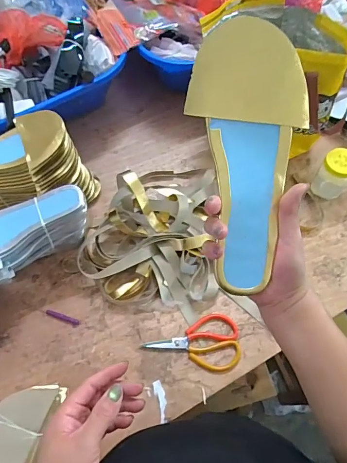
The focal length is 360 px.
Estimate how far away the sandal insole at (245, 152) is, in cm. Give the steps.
Endpoints: (280, 29), (217, 282)
Real size ≈ 25.6 cm
Apparent size = √((280 - 217)² + (282 - 29)²) = 261 px
Depth = focal length × real size / apparent size = 360 × 25.6 / 261 = 35.3 cm
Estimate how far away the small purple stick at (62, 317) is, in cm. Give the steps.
Endpoints: (45, 311), (79, 324)
Real size ≈ 7.6 cm
Apparent size = √((79 - 45)² + (324 - 311)²) = 36 px
Depth = focal length × real size / apparent size = 360 × 7.6 / 36 = 76.0 cm
